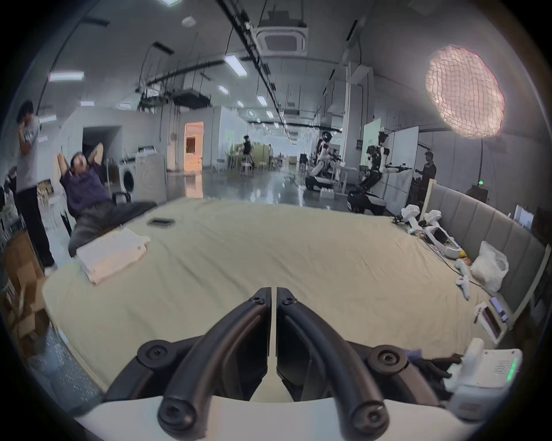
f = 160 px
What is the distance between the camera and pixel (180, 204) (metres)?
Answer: 0.93 meters.
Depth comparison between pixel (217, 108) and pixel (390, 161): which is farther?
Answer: Pixel (217, 108).
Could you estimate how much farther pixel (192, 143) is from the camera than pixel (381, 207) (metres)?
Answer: 3.71 meters.
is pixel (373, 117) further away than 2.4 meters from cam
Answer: Yep.
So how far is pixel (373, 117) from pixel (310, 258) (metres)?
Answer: 6.73 meters.
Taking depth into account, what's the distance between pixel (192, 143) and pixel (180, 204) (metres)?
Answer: 6.96 meters.
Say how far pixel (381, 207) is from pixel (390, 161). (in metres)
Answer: 1.33 meters.
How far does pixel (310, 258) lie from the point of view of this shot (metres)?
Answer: 0.53 meters.
